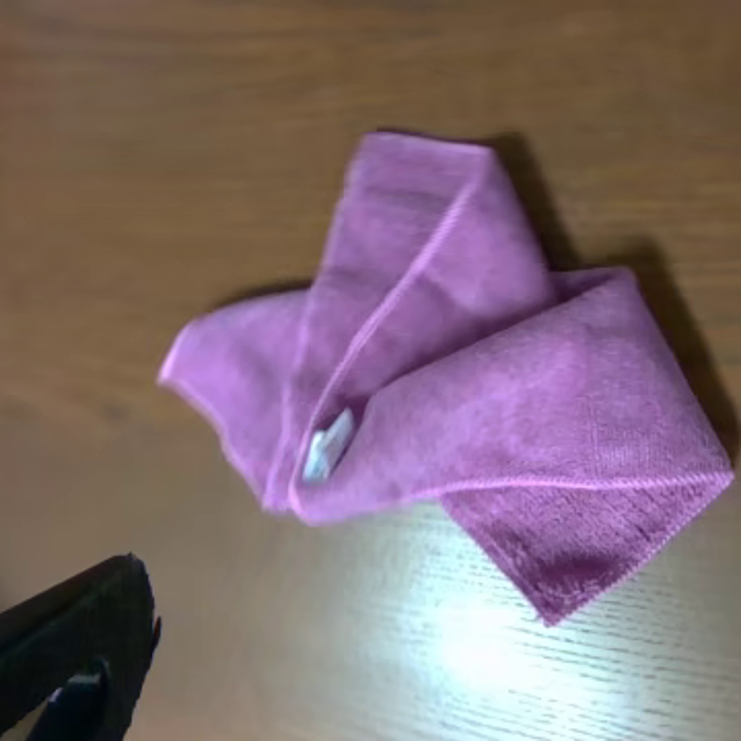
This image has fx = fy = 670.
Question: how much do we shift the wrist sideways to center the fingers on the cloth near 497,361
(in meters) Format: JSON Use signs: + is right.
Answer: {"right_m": 0.009}

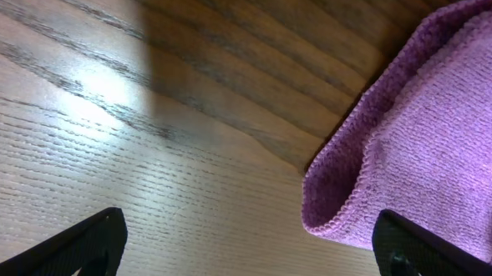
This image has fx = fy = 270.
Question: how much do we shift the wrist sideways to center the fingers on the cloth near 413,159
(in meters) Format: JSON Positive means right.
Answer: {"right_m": 0.078}

